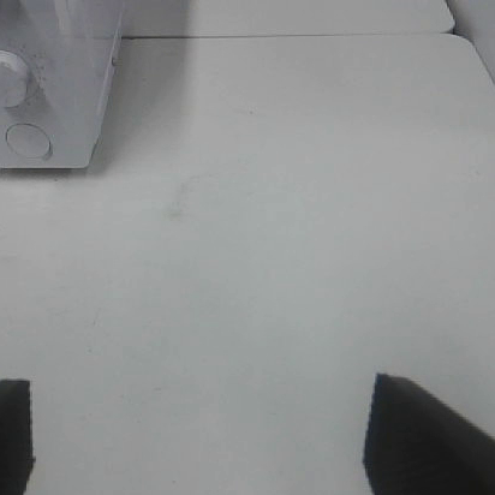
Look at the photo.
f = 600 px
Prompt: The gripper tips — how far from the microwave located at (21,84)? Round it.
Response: 15 inches.

